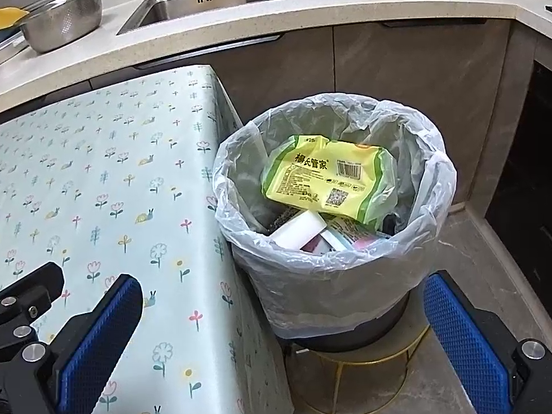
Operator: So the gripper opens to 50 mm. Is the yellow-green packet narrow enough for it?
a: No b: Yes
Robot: a
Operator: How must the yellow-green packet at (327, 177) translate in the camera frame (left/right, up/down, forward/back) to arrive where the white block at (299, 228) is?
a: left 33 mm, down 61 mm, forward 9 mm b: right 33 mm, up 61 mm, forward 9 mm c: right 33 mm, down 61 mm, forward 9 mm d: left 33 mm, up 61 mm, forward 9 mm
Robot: a
